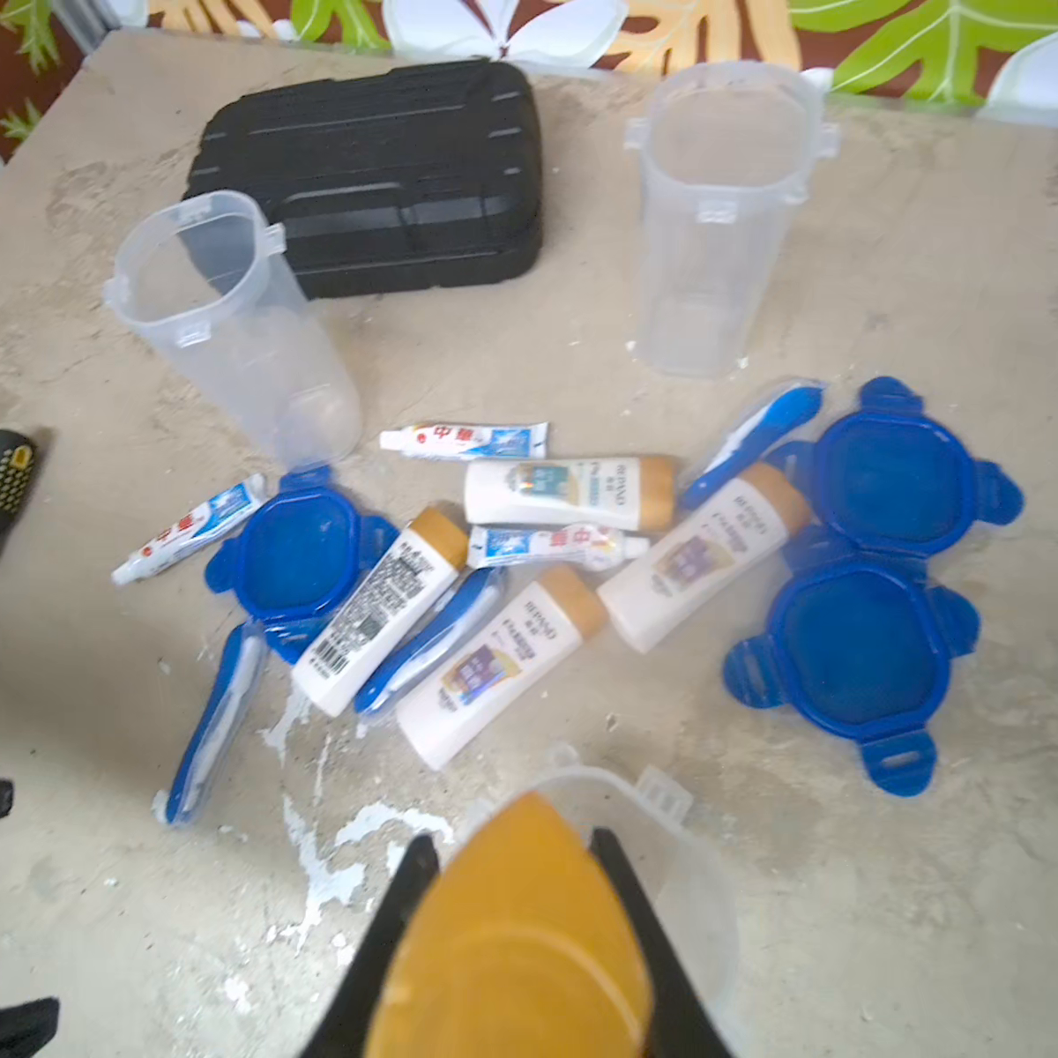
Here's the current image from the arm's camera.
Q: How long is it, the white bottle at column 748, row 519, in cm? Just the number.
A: 12.0
